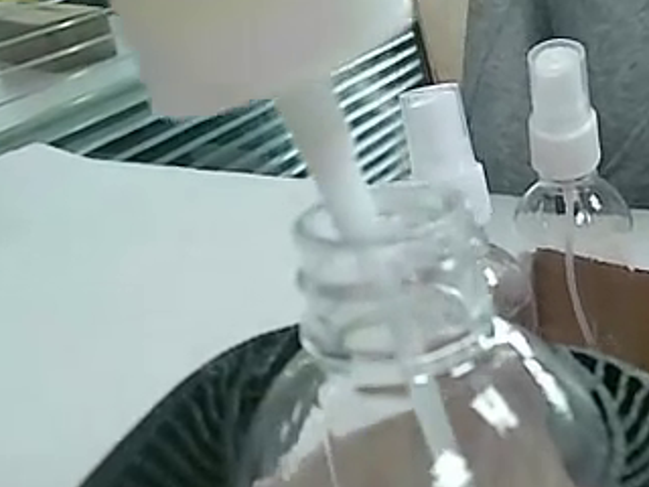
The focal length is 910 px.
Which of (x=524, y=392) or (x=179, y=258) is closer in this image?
(x=524, y=392)

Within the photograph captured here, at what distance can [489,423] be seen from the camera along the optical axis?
0.09m

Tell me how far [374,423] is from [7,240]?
1.963 feet

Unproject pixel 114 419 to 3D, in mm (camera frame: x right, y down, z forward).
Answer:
(-90, 76, 422)

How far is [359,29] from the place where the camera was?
0.241 ft

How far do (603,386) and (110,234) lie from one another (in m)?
0.56

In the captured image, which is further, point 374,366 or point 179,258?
point 179,258

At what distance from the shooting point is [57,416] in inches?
17.04

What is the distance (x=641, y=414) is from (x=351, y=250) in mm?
39

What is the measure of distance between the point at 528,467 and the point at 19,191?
2.317ft

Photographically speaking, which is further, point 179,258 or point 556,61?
point 179,258

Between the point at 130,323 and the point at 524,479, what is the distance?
432 millimetres

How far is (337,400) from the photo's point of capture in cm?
9.5

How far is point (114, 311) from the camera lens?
20.55 inches

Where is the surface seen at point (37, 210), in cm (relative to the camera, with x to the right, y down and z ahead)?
(-20.4, -2.5, 69.9)

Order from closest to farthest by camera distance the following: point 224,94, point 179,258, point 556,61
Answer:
point 224,94
point 556,61
point 179,258

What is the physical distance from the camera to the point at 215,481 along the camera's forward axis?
9.7cm

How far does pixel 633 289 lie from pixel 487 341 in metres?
0.26

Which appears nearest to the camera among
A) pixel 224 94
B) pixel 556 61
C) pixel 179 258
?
pixel 224 94

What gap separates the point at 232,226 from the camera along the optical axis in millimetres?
606

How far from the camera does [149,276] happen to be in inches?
21.87

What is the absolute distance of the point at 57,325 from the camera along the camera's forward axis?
0.52 metres

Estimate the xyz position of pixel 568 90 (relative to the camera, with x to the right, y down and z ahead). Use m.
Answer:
(0.076, -0.048, 0.279)
